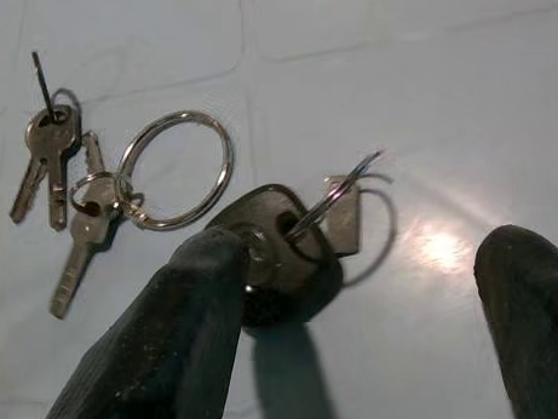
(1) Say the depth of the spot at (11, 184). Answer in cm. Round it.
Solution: About 20cm.
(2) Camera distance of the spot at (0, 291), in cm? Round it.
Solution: The camera is 17cm from the spot at (0, 291).
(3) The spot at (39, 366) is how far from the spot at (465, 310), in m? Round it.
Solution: Roughly 0.13m in a straight line.
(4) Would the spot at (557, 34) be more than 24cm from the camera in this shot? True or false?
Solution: false
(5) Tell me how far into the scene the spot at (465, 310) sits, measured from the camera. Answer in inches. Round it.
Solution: Close to 4in.
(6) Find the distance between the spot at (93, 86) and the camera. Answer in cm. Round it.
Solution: The camera is 20cm from the spot at (93, 86).
